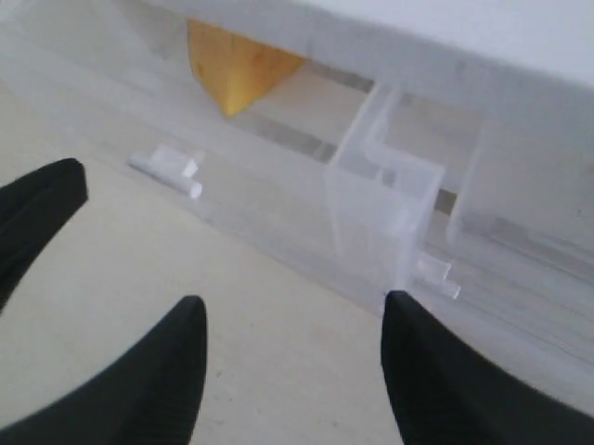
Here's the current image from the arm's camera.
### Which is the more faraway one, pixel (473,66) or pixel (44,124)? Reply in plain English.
Pixel (44,124), it's more distant.

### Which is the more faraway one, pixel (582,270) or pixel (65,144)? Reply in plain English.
Pixel (65,144), it's more distant.

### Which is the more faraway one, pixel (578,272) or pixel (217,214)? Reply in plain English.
Pixel (217,214), it's more distant.

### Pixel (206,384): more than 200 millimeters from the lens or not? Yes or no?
Yes

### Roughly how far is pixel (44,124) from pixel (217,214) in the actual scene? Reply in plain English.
My estimate is 223 millimeters.

